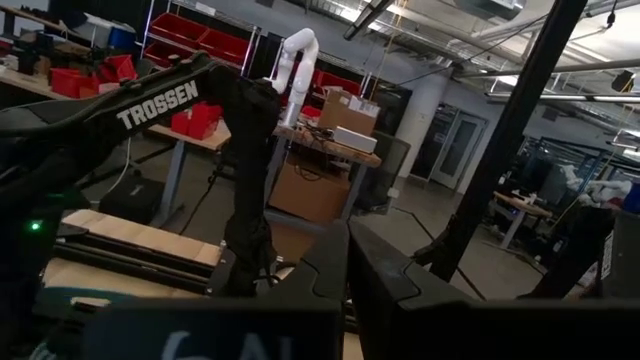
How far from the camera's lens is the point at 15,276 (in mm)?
284

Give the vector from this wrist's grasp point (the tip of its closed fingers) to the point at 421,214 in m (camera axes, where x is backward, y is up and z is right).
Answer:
(-4.936, -0.472, 1.539)

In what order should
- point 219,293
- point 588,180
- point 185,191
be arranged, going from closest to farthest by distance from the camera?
1. point 219,293
2. point 185,191
3. point 588,180

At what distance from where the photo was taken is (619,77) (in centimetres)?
405.8

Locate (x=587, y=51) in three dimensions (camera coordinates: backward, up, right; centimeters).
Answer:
(-396.3, 162.7, 328.4)

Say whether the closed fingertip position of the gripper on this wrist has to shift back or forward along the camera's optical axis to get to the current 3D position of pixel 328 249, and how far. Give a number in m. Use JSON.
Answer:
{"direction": "back", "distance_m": 0.028}

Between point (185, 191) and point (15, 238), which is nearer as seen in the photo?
point (15, 238)

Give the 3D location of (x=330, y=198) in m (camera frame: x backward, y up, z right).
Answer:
(-2.323, -0.111, 0.060)

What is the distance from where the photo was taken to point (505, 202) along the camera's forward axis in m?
5.307

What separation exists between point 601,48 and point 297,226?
4260mm

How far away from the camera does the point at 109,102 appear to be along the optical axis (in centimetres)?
31.3

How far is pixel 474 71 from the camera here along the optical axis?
5.091 m

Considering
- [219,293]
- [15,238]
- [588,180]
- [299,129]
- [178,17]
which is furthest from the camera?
[588,180]

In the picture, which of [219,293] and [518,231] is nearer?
[219,293]

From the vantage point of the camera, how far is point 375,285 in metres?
0.073

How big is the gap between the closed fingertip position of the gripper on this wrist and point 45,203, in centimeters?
30.8

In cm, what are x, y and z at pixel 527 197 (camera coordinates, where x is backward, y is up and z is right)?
(-511.3, -23.1, 326.9)

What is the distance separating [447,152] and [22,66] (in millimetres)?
5256

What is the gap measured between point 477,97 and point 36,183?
19.349ft

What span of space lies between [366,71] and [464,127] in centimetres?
186.8

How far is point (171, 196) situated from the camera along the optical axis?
2.397m

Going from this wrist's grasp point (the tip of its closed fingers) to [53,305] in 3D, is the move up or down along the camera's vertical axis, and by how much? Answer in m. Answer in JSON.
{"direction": "down", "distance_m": 0.108}

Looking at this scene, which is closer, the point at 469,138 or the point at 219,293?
the point at 219,293

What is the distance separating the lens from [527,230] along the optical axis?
507.4 cm

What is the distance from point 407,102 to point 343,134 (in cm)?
339.3

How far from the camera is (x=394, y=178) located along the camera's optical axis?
3.142 metres

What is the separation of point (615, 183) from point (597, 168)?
33.9 centimetres
